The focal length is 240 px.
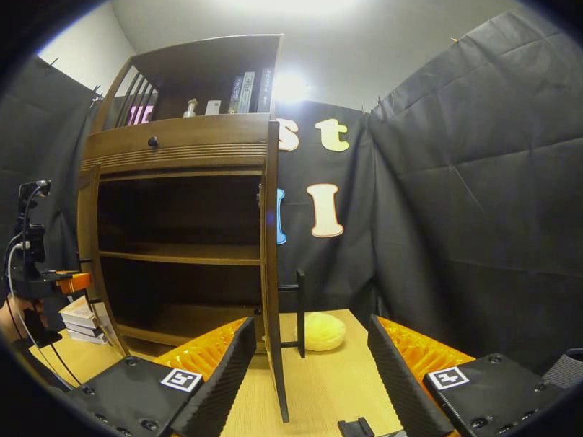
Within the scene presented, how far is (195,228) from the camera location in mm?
787

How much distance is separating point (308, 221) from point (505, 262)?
0.93 meters

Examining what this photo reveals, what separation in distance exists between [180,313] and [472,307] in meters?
0.95

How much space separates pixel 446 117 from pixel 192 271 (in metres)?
1.14

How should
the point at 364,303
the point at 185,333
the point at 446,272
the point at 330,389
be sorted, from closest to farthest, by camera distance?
the point at 330,389 → the point at 185,333 → the point at 446,272 → the point at 364,303

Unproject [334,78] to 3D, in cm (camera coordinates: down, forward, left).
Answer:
(-114.1, 135.4, -28.0)

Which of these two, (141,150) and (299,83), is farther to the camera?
(299,83)

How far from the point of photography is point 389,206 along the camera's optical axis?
41.37 inches

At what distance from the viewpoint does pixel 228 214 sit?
2.652 ft

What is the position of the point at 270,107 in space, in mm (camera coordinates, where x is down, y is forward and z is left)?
(-314, 520, 57)

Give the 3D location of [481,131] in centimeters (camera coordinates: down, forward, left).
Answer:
(-29.7, 46.1, -54.6)

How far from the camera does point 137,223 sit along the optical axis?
73.8cm

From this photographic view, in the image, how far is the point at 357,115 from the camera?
1356 millimetres

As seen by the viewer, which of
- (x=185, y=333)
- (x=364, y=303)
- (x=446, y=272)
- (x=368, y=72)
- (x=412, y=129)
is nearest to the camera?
(x=185, y=333)

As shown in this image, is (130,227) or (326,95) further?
(326,95)

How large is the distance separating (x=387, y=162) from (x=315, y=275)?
2.541 feet

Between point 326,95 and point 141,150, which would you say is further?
point 326,95

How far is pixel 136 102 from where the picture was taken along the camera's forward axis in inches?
26.12

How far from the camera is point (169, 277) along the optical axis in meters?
0.79

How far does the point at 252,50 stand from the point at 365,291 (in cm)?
137.3

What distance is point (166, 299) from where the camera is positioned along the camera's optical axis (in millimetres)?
775

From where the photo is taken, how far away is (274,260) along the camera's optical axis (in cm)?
23.2

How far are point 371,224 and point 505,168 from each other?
846mm
